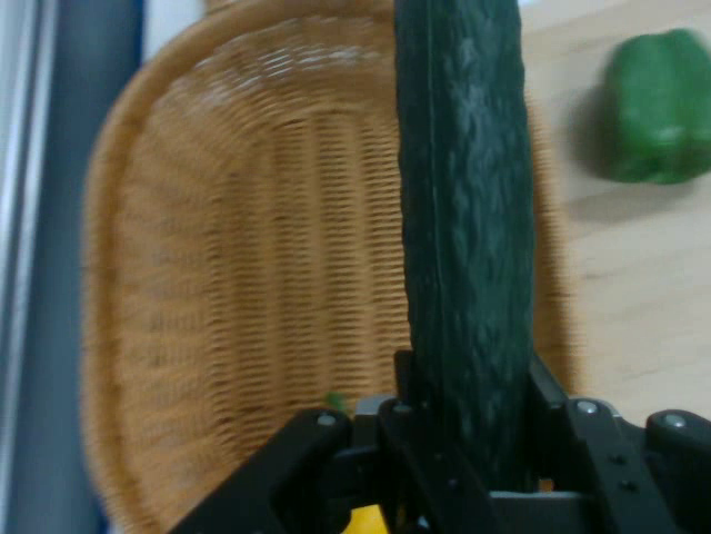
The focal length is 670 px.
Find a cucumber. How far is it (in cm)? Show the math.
Pixel: (464, 223)
Opposite edges: (404, 245), (534, 240)
Apparent size = √((534 − 404)² + (245 − 240)²) = 130 px
True size ≈ 2.9 cm
Depth = focal length × true size / apparent size = 670 × 2.9 / 130 = 14.9 cm
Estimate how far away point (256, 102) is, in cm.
45.3
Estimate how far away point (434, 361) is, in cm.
14.7
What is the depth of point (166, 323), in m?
0.418
